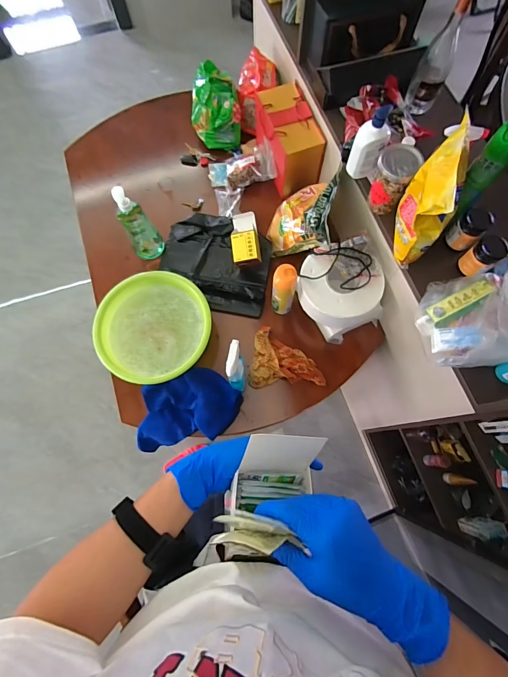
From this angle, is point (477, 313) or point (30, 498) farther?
point (30, 498)

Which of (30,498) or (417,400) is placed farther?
(30,498)

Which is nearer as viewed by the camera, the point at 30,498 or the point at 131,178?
the point at 131,178

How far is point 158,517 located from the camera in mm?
375

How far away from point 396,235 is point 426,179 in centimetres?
16.0

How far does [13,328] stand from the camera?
1.773 m

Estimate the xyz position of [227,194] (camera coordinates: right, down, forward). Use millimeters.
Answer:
(-90, -496, 1187)

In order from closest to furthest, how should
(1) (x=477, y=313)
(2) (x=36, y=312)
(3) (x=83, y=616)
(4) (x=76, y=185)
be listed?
(3) (x=83, y=616)
(1) (x=477, y=313)
(4) (x=76, y=185)
(2) (x=36, y=312)

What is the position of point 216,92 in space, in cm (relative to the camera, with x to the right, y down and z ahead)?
(-12.3, -81.7, 114.3)

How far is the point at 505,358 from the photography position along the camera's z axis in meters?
0.717

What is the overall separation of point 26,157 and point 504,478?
2409 millimetres

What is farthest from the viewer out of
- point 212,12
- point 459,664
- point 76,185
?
point 212,12

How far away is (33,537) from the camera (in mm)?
1522

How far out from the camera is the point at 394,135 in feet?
2.859

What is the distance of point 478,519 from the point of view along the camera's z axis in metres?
1.038

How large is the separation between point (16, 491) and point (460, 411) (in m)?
1.814

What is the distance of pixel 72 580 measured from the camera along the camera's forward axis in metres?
0.325

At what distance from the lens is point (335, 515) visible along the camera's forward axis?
30.9cm

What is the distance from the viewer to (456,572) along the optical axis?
1084 millimetres

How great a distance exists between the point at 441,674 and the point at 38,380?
187.9cm

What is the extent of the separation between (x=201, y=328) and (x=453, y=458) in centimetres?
89.3

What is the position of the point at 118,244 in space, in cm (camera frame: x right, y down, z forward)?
(-45.0, -31.4, 115.0)

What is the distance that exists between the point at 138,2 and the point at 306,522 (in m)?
2.862
